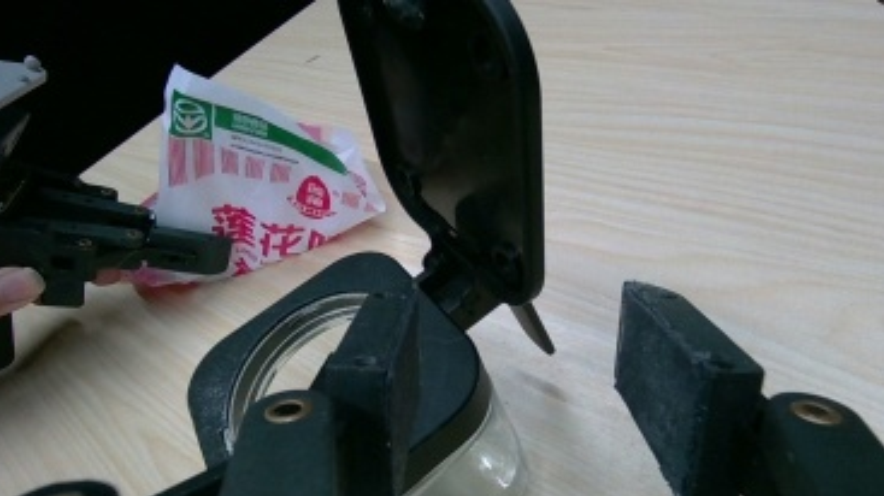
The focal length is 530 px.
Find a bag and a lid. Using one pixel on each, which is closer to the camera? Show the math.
Bag: at (266, 181), depth ≈ 28.4 cm
Lid: at (449, 119), depth ≈ 11.3 cm
Comparison: 11.3 < 28.4
Answer: lid
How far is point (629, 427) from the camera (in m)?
0.197
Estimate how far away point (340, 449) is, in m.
0.068
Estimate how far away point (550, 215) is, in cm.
27.7
